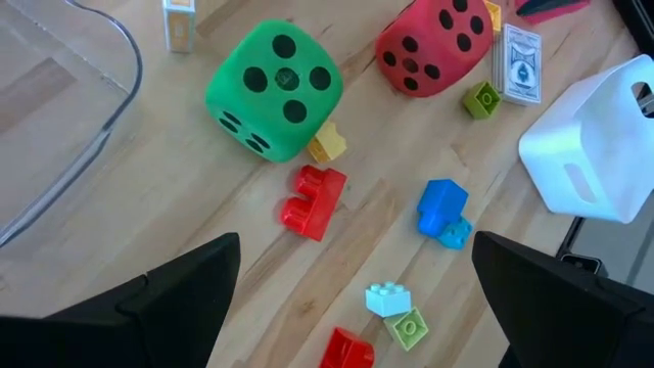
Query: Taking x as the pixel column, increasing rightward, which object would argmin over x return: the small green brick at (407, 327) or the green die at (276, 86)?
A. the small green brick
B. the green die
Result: B. the green die
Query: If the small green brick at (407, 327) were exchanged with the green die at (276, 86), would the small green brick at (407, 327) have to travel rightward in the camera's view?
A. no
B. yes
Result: A. no
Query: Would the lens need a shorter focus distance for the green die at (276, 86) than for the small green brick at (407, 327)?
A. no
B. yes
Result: B. yes
